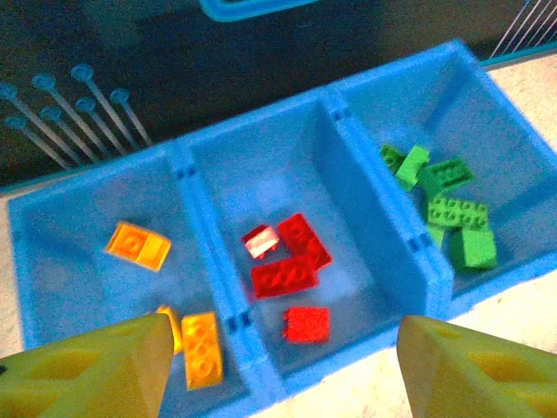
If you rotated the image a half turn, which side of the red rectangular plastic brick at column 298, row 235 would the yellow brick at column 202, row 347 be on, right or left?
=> right
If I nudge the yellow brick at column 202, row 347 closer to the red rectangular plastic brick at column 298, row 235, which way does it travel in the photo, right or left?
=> right
